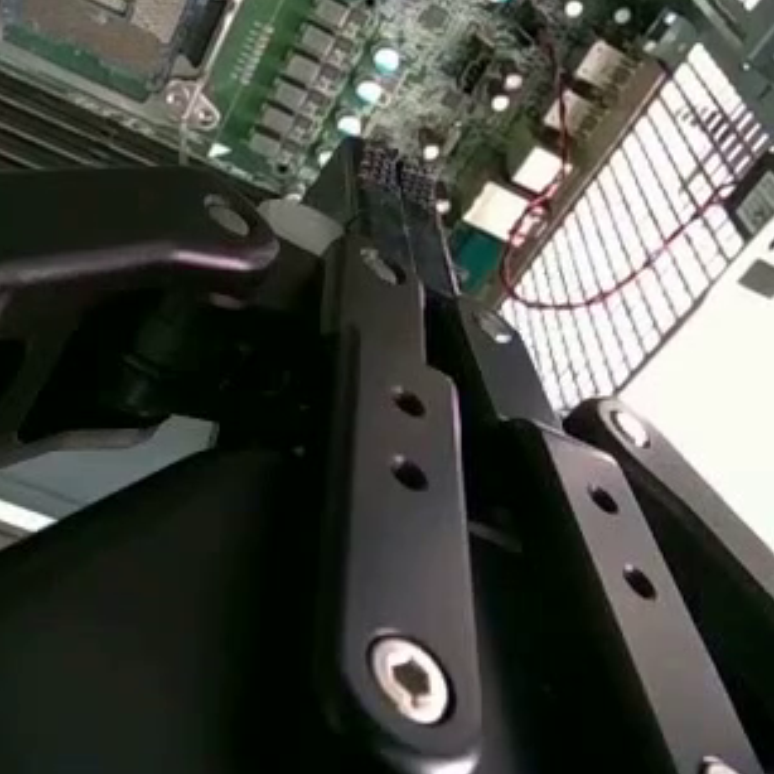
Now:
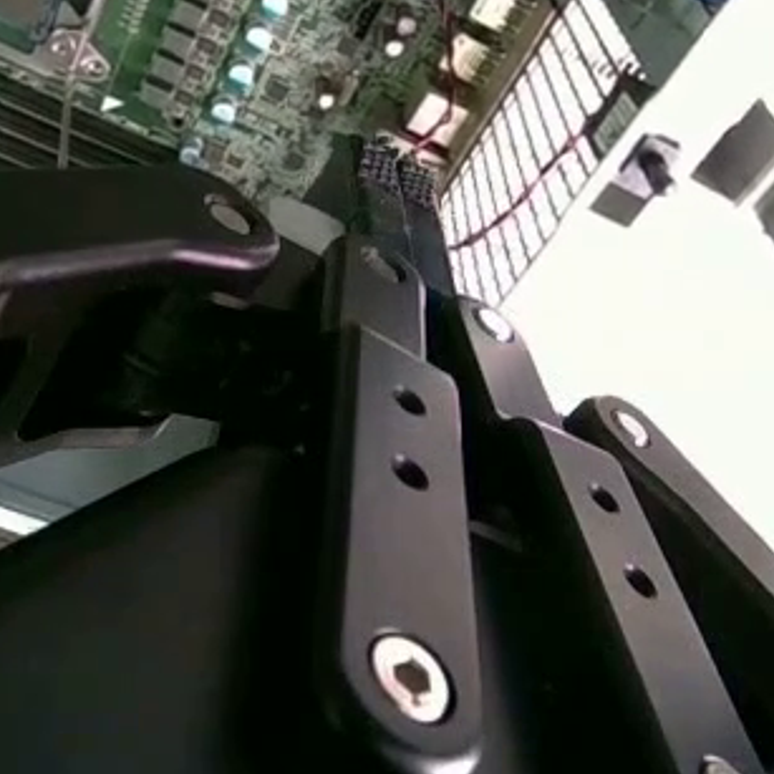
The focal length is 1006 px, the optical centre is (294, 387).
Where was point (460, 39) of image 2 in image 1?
[566, 95]
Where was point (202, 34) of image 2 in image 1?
[313, 86]
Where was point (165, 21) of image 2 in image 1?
[276, 73]
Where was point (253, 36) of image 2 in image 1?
[362, 89]
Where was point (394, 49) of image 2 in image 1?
[500, 103]
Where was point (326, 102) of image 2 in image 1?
[431, 152]
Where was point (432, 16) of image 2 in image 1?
[536, 72]
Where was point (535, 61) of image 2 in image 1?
[644, 120]
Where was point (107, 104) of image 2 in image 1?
[214, 151]
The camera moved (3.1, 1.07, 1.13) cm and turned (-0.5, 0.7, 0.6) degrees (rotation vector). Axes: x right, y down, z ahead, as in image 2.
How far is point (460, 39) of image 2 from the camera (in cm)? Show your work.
In image 1: (566, 95)
Lens distortion: small
Corrected for the turn = (566, 95) rotated by (0.5, -0.7, -0.6) degrees = (550, 84)
Parallax in x = 550 - 460 = 90 px
Pixels from centre = 550 - 294 = 256 px
Depth = (focal length * move right - pixels from centre * move ahead) / parallax = (1006 * 3.1 - 256 * 1.13) / 90 = (3118.6 - 289.28) / 90 = 2829.32 / 90 = 31.4 cm
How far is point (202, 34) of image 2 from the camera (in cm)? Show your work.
In image 1: (313, 86)
Lens distortion: small
Corrected for the turn = (313, 86) rotated by (0.5, -0.7, -0.6) degrees = (298, 76)
Parallax in x = 298 - 202 = 96 px
Pixels from centre = 298 - 294 = 4 px
Depth = (focal length * move right - pixels from centre * move ahead) / parallax = (1006 * 3.1 - 4 * 1.13) / 96 = (3118.6 - 4.52) / 96 = 3114.08 / 96 = 32.4 cm
